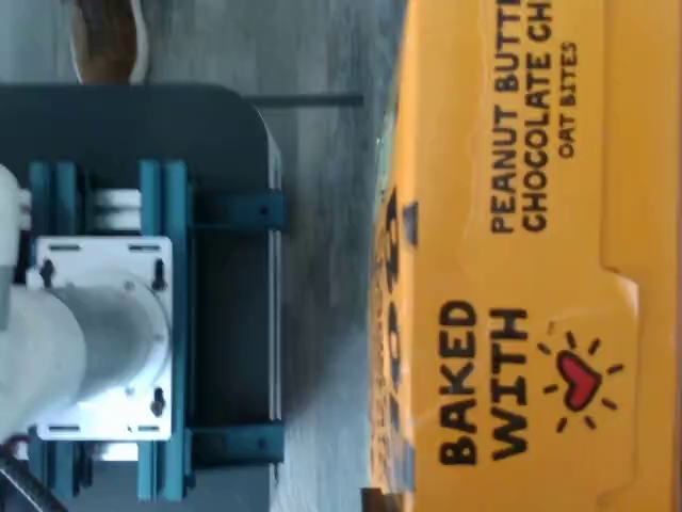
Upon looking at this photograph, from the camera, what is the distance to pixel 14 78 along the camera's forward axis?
40.69 inches

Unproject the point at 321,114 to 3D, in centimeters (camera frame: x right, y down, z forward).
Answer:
(-4.6, -24.3, 102.3)

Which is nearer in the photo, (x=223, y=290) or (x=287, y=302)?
(x=223, y=290)

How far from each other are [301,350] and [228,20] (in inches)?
21.15

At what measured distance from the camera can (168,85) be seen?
27.22 inches

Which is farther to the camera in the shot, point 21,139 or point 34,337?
point 21,139

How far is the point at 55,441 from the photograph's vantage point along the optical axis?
62.8 centimetres

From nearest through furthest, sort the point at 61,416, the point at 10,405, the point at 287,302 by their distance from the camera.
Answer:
1. the point at 10,405
2. the point at 61,416
3. the point at 287,302

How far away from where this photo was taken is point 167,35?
103.4cm

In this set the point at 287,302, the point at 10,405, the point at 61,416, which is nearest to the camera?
the point at 10,405

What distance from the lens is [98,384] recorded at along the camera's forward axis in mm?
505

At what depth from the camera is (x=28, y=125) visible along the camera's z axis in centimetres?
69.2

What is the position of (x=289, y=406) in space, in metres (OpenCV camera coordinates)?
(-0.095, 0.217, 1.005)

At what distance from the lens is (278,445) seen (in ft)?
2.138

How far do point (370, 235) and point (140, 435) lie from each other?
1.672 feet

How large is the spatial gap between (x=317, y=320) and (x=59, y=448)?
457 mm

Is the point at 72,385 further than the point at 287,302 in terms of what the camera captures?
No

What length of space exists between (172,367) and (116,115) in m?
0.279

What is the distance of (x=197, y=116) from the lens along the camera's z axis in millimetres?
689

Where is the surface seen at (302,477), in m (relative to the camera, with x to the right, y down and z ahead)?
(-0.074, 0.324, 0.998)

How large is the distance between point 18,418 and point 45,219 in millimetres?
299

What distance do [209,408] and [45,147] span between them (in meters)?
0.328

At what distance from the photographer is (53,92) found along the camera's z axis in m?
0.693
